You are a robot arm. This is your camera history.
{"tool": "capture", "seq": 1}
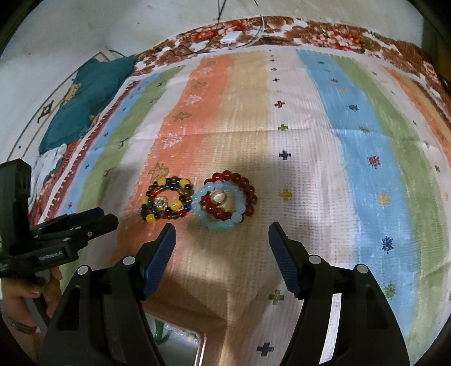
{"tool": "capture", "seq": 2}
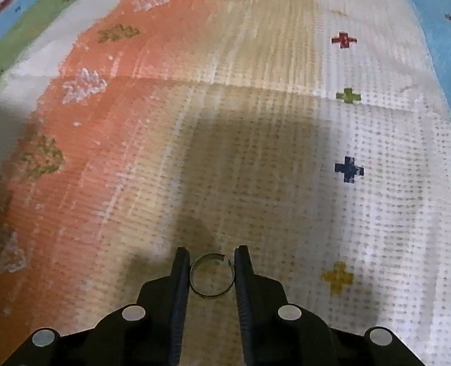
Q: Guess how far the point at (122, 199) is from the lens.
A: 155mm
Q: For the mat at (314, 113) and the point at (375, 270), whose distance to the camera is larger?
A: the mat at (314, 113)
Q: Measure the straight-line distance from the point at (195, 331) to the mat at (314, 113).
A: 136mm
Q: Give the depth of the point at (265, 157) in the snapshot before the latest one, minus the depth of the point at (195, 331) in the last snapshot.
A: 107mm
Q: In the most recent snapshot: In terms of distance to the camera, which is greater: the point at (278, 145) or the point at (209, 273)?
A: the point at (278, 145)
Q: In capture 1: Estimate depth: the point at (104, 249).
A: 211mm
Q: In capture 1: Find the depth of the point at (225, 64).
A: 419mm
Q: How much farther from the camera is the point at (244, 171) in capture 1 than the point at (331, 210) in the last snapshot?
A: 86mm
